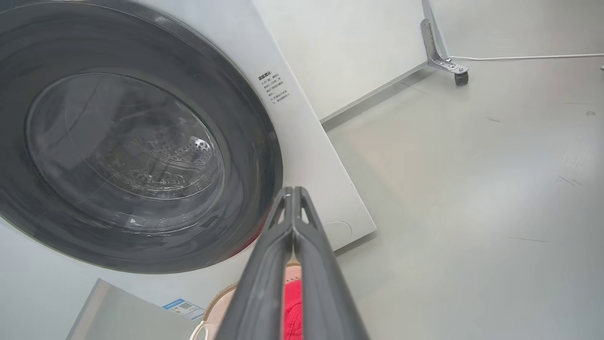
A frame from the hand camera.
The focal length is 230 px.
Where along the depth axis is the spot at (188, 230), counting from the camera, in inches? 18.5 inches
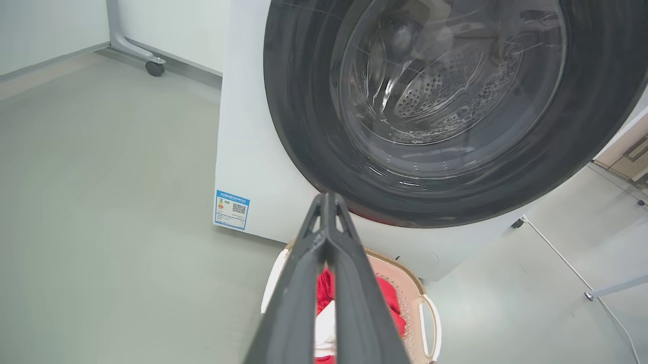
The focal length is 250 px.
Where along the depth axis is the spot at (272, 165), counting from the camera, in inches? 17.6 inches
